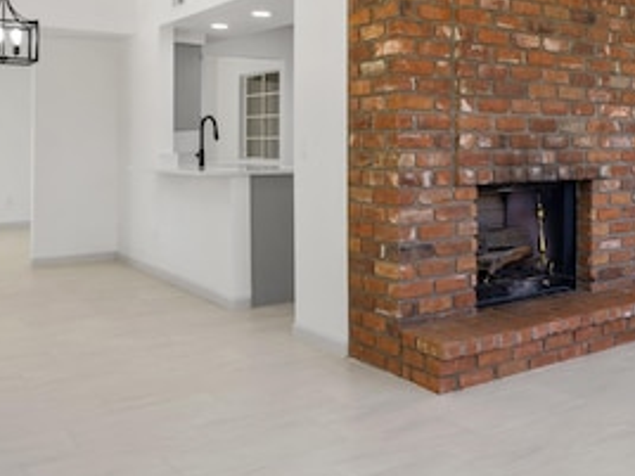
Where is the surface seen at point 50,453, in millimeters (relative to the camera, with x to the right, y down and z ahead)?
(-935, 761, 3171)

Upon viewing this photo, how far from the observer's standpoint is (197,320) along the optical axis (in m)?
5.24

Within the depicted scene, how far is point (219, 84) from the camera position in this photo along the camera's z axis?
928 cm

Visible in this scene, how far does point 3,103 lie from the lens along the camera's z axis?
10.8 metres

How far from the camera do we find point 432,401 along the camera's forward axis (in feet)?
11.2

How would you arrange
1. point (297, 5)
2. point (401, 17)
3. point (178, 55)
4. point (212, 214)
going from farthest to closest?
1. point (178, 55)
2. point (212, 214)
3. point (297, 5)
4. point (401, 17)

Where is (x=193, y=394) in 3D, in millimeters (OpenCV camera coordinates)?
(-526, 680, 3755)

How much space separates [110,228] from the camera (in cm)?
793

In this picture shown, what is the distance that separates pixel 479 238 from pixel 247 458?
1.86m

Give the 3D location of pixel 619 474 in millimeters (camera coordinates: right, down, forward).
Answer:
(1018, 795, 2601)

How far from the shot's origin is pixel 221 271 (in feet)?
18.7

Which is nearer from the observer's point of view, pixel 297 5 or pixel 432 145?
pixel 432 145

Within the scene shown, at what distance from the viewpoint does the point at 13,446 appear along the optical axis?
3.27m

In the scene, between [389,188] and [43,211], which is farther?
[43,211]

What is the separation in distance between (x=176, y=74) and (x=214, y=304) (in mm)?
2418

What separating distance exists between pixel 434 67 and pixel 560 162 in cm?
100

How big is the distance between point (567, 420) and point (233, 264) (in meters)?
2.91

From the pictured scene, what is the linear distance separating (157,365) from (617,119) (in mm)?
2877

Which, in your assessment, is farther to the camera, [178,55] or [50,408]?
[178,55]

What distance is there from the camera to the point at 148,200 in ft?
23.1

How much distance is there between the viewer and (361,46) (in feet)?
12.6

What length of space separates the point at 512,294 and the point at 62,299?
3388 mm

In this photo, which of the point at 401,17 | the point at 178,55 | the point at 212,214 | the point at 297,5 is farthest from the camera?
the point at 178,55
